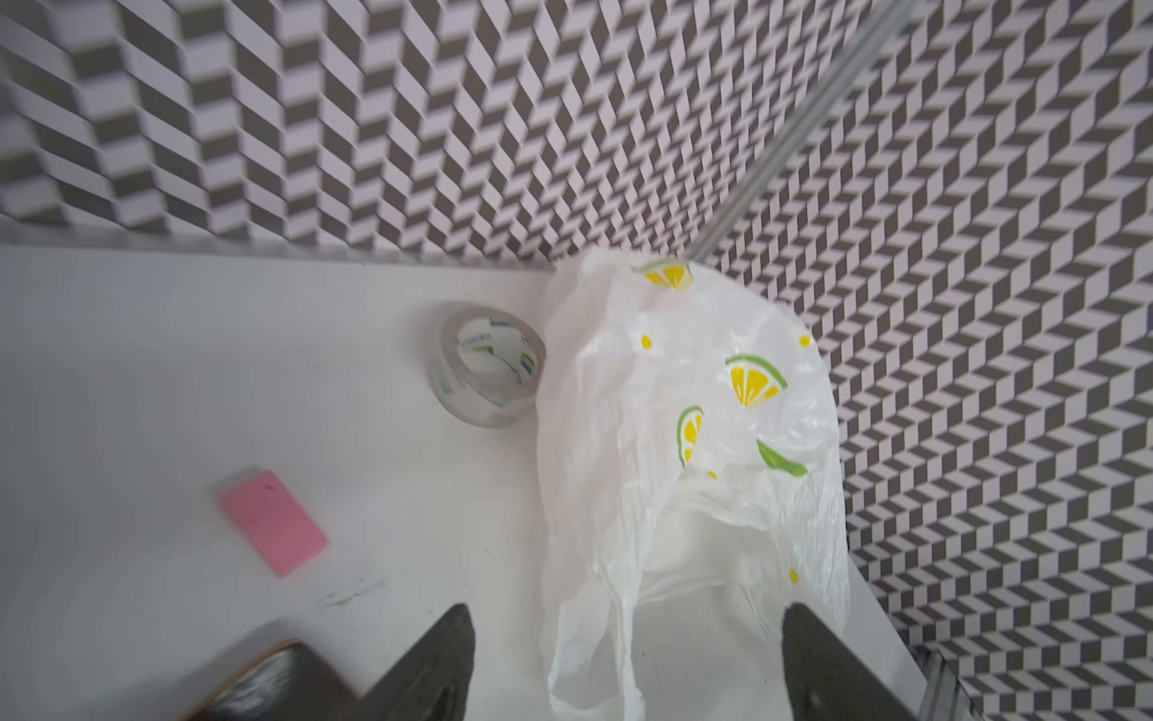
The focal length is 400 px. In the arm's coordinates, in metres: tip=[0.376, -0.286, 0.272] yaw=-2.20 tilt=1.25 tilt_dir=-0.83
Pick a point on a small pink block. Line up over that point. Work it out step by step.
Small pink block: pixel (262, 506)
Spot straight below the gripper: (403, 716)
Gap right in the image ≈ -0.118 m
Gap up in the image ≈ 0.095 m
Image right, in the arm's axes = (cos(yaw), sin(yaw)) = (cos(-2.20), sin(-2.20)) = (-0.589, -0.808)
Image up, in the arm's axes = (-sin(yaw), cos(yaw)) = (0.808, -0.589)
Move = gap right * image right + gap up * image up = -0.118 * (-0.589, -0.808) + 0.095 * (0.808, -0.589) = (0.146, 0.039) m
Target = tip + move = (0.376, -0.286) + (0.146, 0.039) = (0.522, -0.247) m
Distance to move = sqrt(0.146^2 + 0.039^2) = 0.151 m
Lined up already (within 0.02 m)? 0.151 >= 0.02, so no
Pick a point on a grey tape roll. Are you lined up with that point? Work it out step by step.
Grey tape roll: pixel (502, 349)
Spot straight below the gripper: (403, 716)
Gap right in the image ≈ 0.003 m
Gap up in the image ≈ 0.284 m
Image right, in the arm's axes = (cos(yaw), sin(yaw)) = (cos(-2.20), sin(-2.20)) = (-0.589, -0.808)
Image up, in the arm's axes = (-sin(yaw), cos(yaw)) = (0.808, -0.589)
Move = gap right * image right + gap up * image up = 0.003 * (-0.589, -0.808) + 0.284 * (0.808, -0.589) = (0.228, -0.170) m
Target = tip + move = (0.376, -0.286) + (0.228, -0.170) = (0.604, -0.456) m
Distance to move = sqrt(0.228^2 + (-0.170)^2) = 0.284 m
Lined up (within 0.02 m)? 0.284 >= 0.02, so no
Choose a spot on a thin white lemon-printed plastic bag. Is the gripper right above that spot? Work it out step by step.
Thin white lemon-printed plastic bag: pixel (630, 467)
Spot straight below the gripper: (403, 716)
Gap right in the image ≈ 0.086 m
Gap up in the image ≈ 0.123 m
Image right, in the arm's axes = (cos(yaw), sin(yaw)) = (cos(-2.20), sin(-2.20)) = (-0.589, -0.808)
Image up, in the arm's axes = (-sin(yaw), cos(yaw)) = (0.808, -0.589)
Move = gap right * image right + gap up * image up = 0.086 * (-0.589, -0.808) + 0.123 * (0.808, -0.589) = (0.049, -0.142) m
Target = tip + move = (0.376, -0.286) + (0.049, -0.142) = (0.425, -0.428) m
Distance to move = sqrt(0.049^2 + (-0.142)^2) = 0.150 m
Lined up (within 0.02 m)? 0.150 >= 0.02, so no
